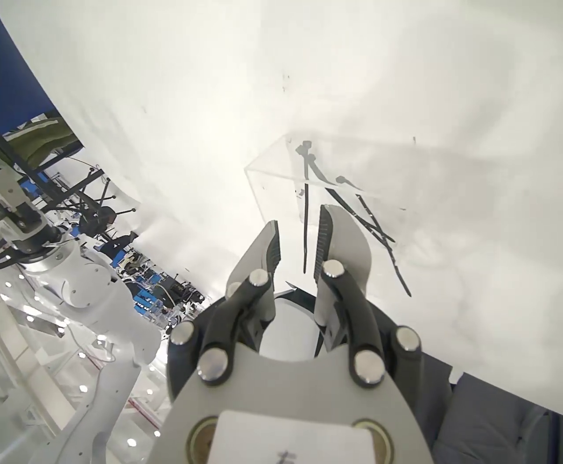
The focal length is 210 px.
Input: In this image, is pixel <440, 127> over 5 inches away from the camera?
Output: No
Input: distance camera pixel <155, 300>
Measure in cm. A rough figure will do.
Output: About 429 centimeters
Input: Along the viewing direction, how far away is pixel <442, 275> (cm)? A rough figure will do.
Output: About 15 centimeters
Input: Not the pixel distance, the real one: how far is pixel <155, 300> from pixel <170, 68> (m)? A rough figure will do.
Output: About 5.03 meters
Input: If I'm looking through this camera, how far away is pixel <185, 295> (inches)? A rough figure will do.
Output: About 179 inches
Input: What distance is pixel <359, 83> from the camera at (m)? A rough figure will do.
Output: About 0.09 meters
